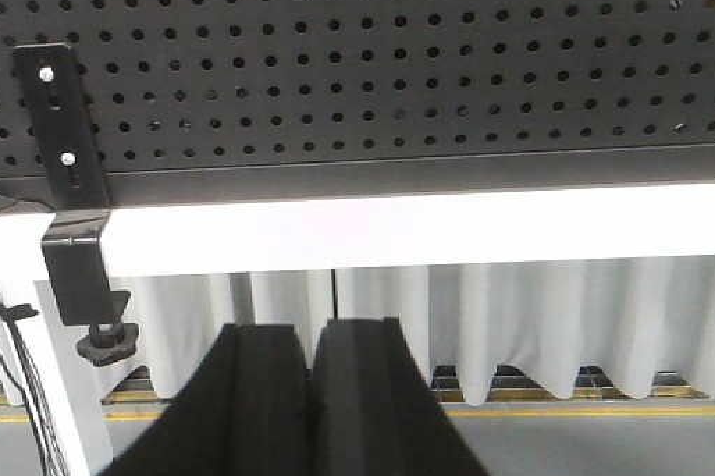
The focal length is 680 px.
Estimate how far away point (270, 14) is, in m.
0.33
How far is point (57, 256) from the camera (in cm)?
36.0
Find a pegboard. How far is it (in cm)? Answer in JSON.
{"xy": [263, 28], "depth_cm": 33.4}
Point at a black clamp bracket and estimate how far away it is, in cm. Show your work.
Pixel: (88, 301)
Edge pixels: (37, 45), (105, 365)
Apparent size = sqrt((105 - 37)**2 + (365 - 45)**2) = 327 px
Real size ~ 18.4 cm
Distance = focal length * real size / apparent size = 680 * 18.4 / 327 = 38.3 cm
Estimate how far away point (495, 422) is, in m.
1.34
